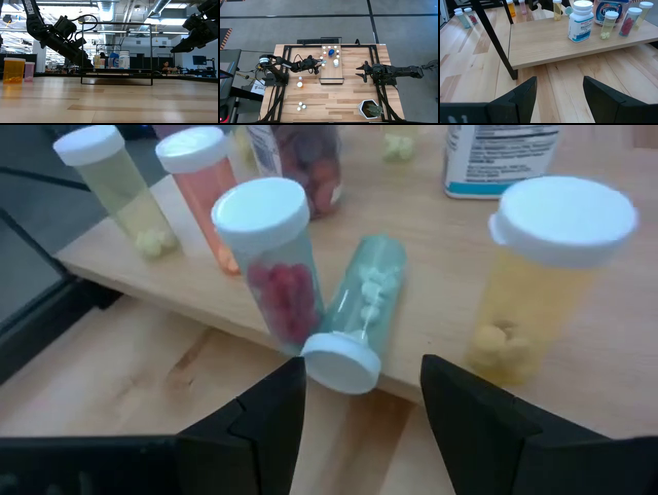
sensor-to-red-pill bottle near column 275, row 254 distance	0.091 meters.
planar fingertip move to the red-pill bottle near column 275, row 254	0.026 meters left, 0.039 meters up.
